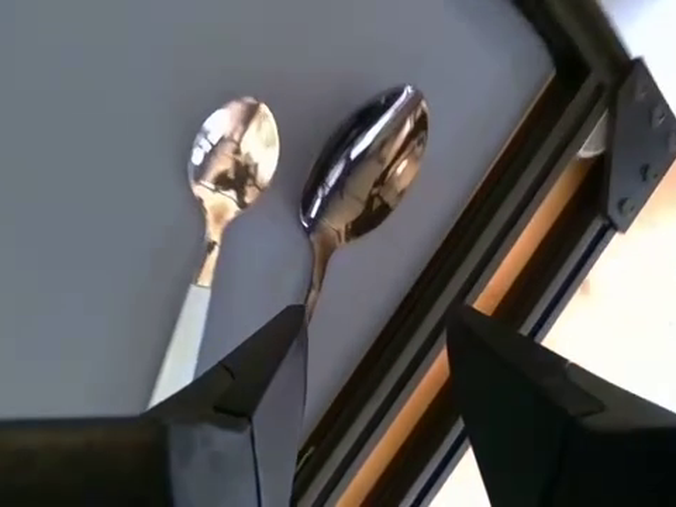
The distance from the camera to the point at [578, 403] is 6.2 cm.
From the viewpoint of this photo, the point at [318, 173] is 17.1 cm away.
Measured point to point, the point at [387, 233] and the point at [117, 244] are 10.3 cm apart.
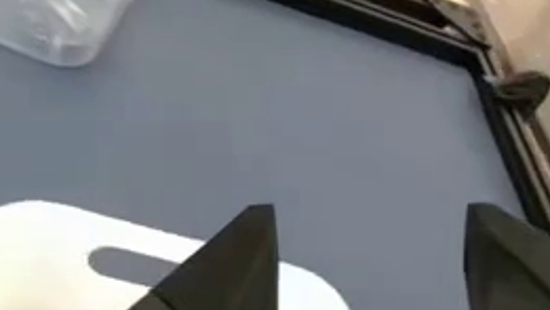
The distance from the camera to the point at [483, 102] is 57.7 cm.
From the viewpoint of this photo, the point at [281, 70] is 49.8 cm away.
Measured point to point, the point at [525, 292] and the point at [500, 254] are 0.7 cm apart.
